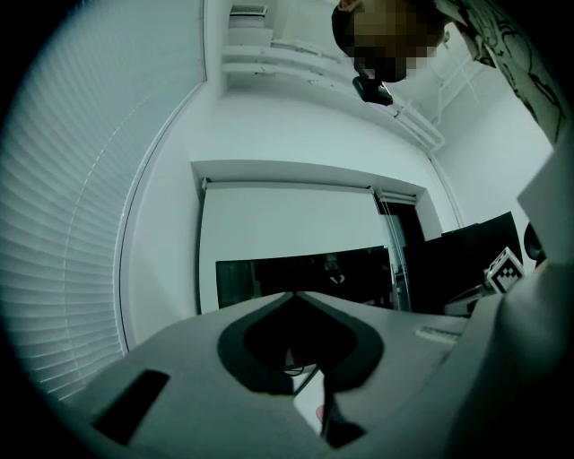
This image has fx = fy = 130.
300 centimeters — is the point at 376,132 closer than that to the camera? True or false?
true
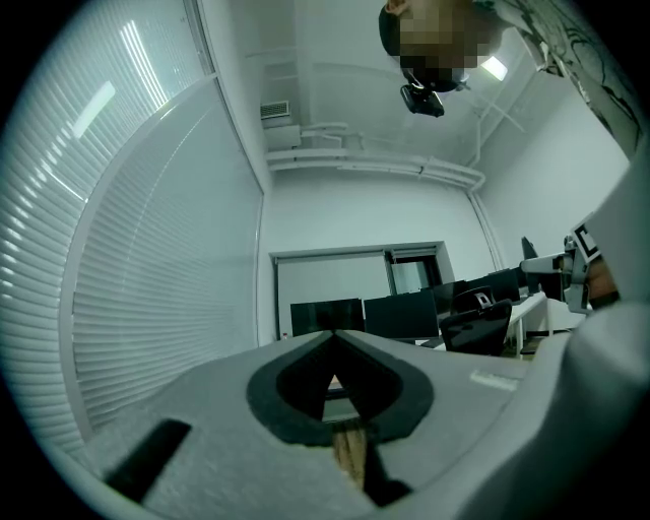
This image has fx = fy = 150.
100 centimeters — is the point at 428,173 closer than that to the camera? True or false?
false
